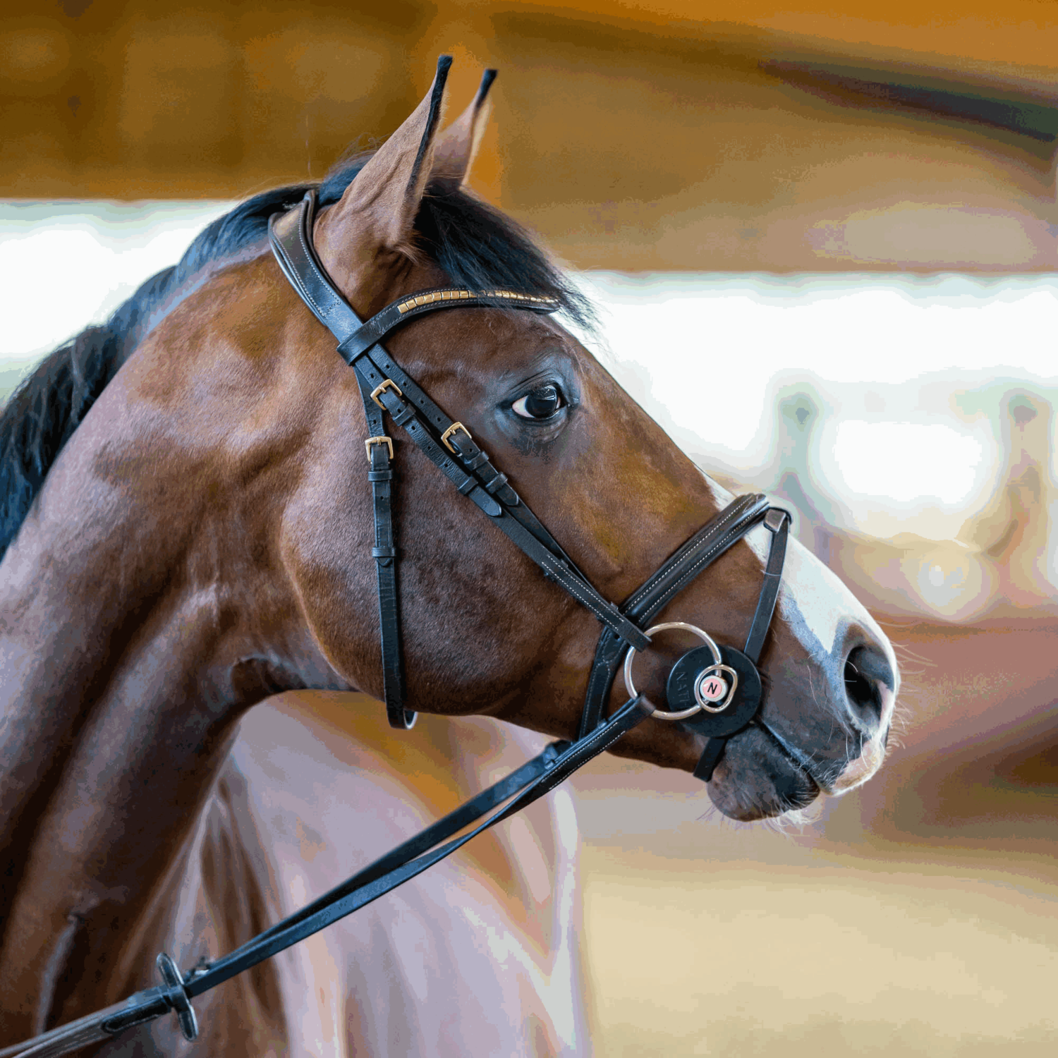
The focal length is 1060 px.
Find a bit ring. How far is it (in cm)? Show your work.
Position in the image: (715, 659)
Endpoints: (666, 719), (687, 623)
Apparent size = √((687 − 666)² + (719 − 623)²) = 98 px
True size ≈ 7.3 cm
Distance from the camera = focal length × true size ÷ apparent size = 1060 × 7.3 ÷ 98 = 79.0 cm
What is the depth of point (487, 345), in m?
0.77
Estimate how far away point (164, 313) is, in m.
0.80
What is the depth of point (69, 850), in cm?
75.3
